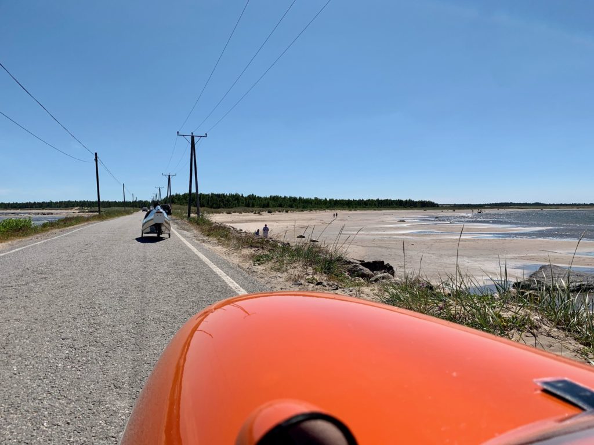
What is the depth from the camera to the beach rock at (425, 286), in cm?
503.5
